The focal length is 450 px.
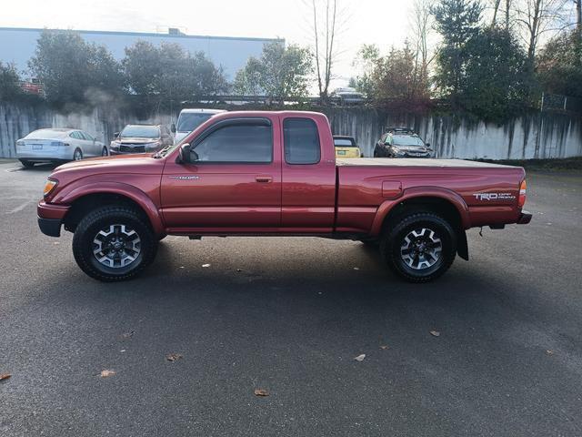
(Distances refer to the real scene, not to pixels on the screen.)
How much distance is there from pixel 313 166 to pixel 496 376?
288cm

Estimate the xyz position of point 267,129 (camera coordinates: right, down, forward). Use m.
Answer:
(-0.28, -1.05, 5.30)

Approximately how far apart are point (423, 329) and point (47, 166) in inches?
651

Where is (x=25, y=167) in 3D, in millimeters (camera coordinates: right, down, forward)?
(-9458, -1833, 15930)

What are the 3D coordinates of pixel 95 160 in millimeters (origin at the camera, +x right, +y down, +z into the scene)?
(-2491, -734, 5676)

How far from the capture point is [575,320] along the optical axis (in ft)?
14.2

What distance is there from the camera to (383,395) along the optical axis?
308cm

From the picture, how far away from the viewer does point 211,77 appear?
23.4 meters

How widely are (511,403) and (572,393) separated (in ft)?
1.66

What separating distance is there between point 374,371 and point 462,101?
2284 cm

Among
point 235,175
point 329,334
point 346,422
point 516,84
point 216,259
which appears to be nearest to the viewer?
point 346,422

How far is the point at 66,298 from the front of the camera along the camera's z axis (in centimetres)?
465

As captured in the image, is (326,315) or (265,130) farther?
(265,130)

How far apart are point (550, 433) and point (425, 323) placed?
62.9 inches

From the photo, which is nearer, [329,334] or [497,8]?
[329,334]

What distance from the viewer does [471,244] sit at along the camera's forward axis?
7305 mm

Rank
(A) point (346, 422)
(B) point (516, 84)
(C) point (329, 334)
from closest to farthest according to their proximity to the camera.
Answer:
(A) point (346, 422), (C) point (329, 334), (B) point (516, 84)

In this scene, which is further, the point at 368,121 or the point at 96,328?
the point at 368,121

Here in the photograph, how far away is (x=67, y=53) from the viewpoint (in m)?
21.7

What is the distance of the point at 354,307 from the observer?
4605 mm

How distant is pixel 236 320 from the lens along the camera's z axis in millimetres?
4215

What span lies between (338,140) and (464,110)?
12.2 metres

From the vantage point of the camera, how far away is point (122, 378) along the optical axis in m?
3.21
